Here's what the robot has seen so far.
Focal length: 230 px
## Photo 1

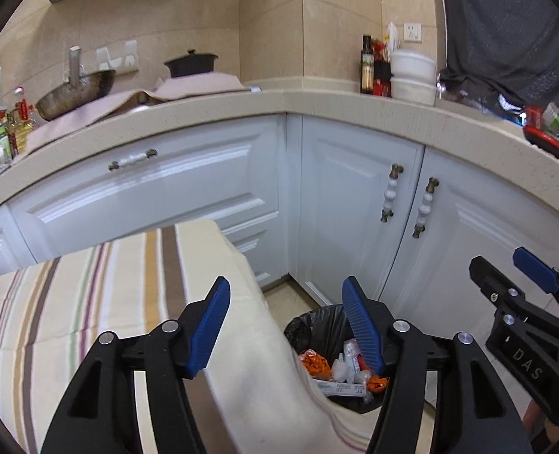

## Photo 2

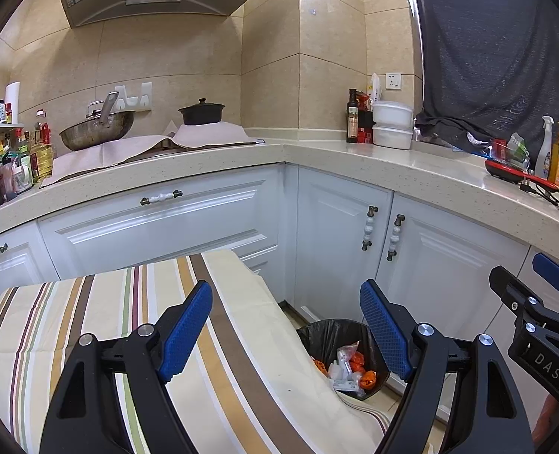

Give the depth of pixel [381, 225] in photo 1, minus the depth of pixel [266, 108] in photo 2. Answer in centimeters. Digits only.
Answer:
-50.2
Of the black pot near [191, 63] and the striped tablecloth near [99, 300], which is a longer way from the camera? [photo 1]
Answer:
black pot
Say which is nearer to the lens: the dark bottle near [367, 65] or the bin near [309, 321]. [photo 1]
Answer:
bin
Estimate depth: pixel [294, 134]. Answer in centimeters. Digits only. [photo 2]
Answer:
84.2
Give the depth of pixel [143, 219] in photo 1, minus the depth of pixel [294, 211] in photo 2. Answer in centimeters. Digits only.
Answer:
-29.7
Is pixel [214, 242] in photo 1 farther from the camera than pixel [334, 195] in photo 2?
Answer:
No
